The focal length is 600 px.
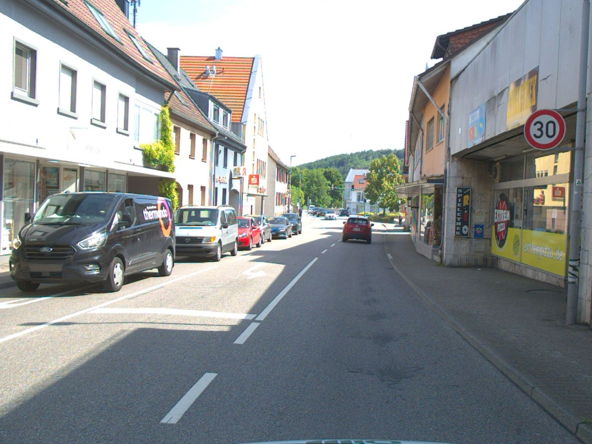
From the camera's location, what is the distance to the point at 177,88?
27.5 meters

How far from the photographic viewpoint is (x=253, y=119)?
47342 millimetres

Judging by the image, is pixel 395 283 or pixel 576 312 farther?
pixel 395 283

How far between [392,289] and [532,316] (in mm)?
5058

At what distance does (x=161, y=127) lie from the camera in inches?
1068

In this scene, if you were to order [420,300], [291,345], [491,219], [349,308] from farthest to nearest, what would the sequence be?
[491,219]
[420,300]
[349,308]
[291,345]

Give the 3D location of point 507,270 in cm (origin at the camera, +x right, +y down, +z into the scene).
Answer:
(637, 139, 1776)

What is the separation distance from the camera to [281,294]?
12.3 m

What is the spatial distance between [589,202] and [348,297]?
4993mm

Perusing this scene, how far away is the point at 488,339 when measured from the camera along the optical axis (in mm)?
7665

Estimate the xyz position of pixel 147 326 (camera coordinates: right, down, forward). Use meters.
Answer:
(-2.02, 1.35, 8.21)

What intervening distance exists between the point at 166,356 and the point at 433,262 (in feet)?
53.9

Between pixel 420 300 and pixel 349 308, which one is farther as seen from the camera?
pixel 420 300

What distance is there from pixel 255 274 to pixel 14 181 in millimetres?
7249

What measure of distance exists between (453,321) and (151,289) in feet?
20.9

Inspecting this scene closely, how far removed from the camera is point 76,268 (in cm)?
1179

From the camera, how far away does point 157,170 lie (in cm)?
2389

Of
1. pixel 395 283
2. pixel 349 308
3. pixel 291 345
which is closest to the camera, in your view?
pixel 291 345

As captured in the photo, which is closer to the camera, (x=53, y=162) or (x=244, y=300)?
(x=244, y=300)

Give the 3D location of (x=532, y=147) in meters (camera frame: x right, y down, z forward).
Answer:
(3.78, -1.14, 9.40)

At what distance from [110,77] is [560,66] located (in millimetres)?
15599

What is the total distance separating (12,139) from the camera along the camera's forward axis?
15671 millimetres

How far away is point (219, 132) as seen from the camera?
120 feet
